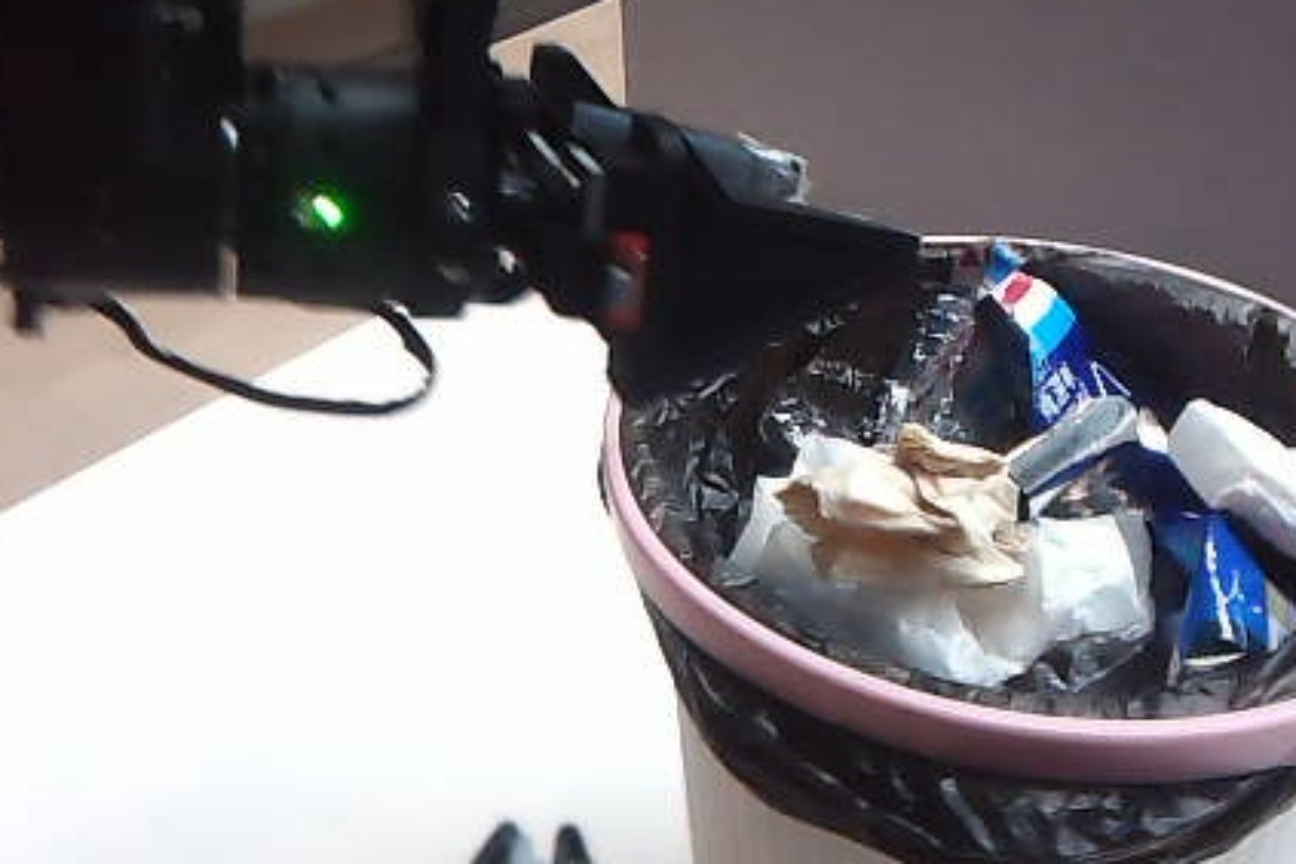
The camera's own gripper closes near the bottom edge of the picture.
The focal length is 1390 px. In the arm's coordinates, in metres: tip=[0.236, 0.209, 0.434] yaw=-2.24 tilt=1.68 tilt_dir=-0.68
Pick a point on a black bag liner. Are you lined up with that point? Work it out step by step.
Black bag liner: pixel (1009, 788)
Spot straight below the gripper: below the picture
Offset right in the picture ~ 0.072 m
Offset up in the picture ~ 0.168 m
Picture right, in the arm's axes = (cos(yaw), sin(yaw)) = (cos(-2.24), sin(-2.24)) = (-0.620, -0.784)
Picture up, in the arm's axes = (-sin(yaw), cos(yaw)) = (0.784, -0.620)
Move = offset right * picture right + offset up * picture up = 0.072 * (-0.620, -0.784) + 0.168 * (0.784, -0.620) = (0.087, -0.161) m
Target = tip + move = (0.236, 0.209) + (0.087, -0.161) = (0.323, 0.048) m
Distance to move = sqrt(0.087**2 + (-0.161)**2) = 0.183 m
Lined up (within 0.02 m)? 0.183 >= 0.02, so no
